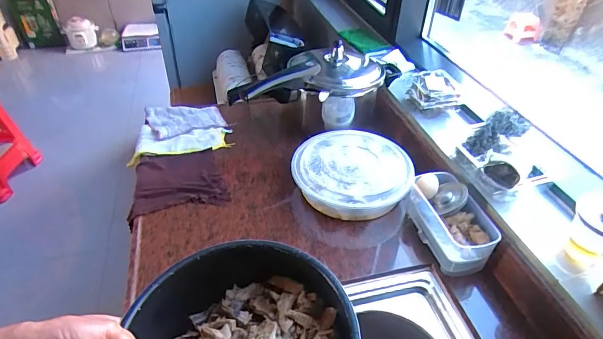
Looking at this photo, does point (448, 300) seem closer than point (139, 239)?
Yes

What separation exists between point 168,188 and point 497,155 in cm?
60.6

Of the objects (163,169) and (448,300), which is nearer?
(448,300)

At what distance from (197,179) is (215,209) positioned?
0.314ft

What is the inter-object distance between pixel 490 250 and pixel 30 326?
0.598m

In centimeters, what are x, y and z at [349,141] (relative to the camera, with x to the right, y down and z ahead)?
(10.0, -5.8, 81.3)

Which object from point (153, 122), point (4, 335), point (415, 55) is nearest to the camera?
point (4, 335)

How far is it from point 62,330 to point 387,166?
23.52 inches

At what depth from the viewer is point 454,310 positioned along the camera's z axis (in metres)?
0.602

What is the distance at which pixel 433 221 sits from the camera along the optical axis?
66.8cm

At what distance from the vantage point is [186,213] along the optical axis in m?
0.735

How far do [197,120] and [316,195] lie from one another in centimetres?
39.9

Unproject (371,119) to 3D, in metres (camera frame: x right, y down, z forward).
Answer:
(0.168, -0.120, 0.926)

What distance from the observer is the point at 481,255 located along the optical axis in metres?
0.611

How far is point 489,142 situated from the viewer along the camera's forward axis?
0.689m

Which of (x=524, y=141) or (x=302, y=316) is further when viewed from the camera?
(x=524, y=141)

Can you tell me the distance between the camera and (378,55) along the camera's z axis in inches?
42.81

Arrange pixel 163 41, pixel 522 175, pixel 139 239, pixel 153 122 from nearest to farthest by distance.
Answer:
pixel 522 175, pixel 139 239, pixel 153 122, pixel 163 41

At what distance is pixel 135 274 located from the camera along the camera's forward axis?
63.0 centimetres

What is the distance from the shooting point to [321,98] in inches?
32.07

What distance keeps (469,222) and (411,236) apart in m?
0.118

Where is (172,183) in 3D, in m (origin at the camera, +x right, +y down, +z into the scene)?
(-0.264, 0.030, 0.793)

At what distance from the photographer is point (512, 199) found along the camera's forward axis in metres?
0.641
